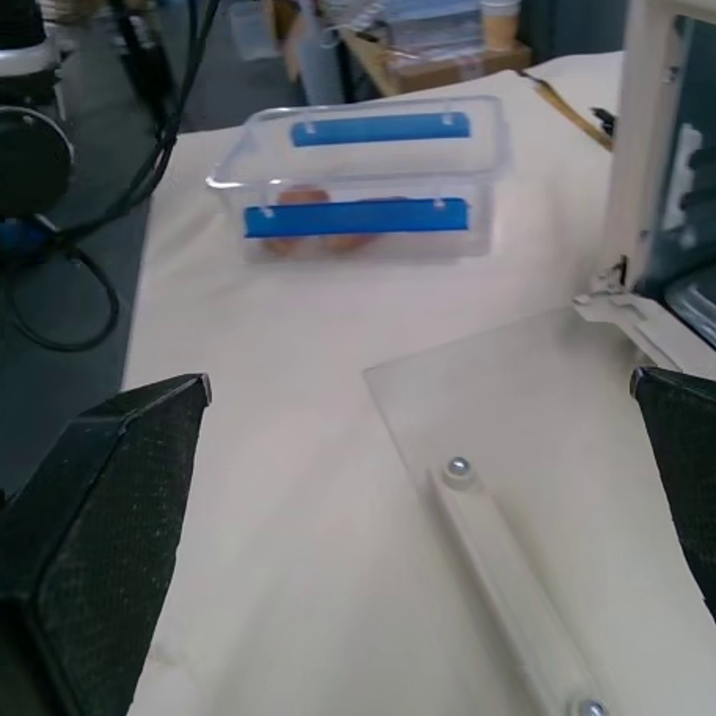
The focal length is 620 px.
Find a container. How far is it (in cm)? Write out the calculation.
Location: (391, 178)
Edge pixels: (219, 192), (498, 175)
Size in the image = sqrt((498 - 219)^2 + (192 - 175)^2) = 280 px
Physical size ≈ 18.1 cm
Depth = focal length * physical size / size in the image = 620 * 18.1 / 280 = 40.1 cm
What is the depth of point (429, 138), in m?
0.50
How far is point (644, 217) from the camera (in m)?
0.30
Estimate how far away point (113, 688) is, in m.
0.07
